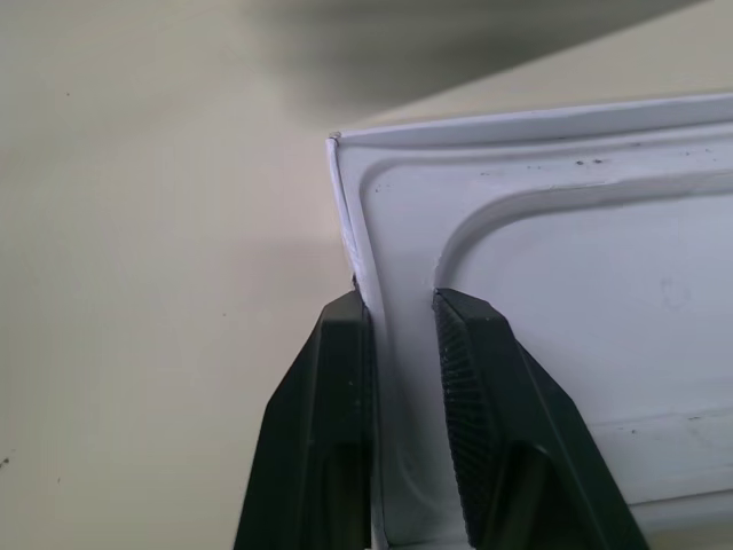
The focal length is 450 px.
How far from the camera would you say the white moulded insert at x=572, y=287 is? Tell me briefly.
4.3 inches.

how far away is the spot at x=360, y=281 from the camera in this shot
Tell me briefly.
I'd say 3.7 inches.

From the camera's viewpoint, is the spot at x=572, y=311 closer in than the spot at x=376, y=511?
no

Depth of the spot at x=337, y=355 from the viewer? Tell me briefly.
That's 2.8 inches.

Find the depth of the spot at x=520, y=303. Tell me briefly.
Depth: 4.2 inches.

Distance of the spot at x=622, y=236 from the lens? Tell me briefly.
The spot at x=622, y=236 sits about 4.5 inches away.

